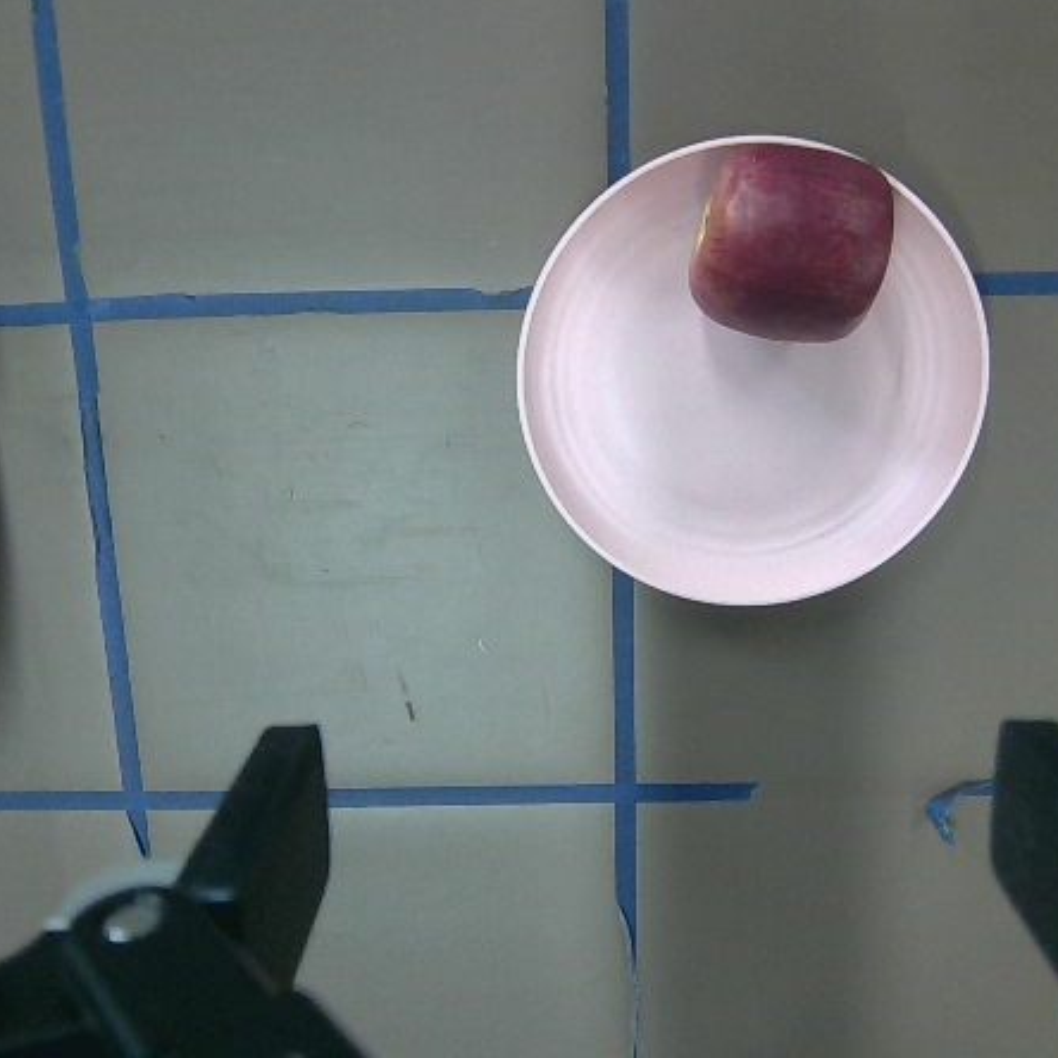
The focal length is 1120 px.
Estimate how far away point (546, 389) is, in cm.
47.9
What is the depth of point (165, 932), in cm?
9.8
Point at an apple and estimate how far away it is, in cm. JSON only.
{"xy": [794, 241], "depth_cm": 40.2}
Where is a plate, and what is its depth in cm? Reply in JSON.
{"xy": [725, 463], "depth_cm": 49.7}
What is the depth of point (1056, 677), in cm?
52.3
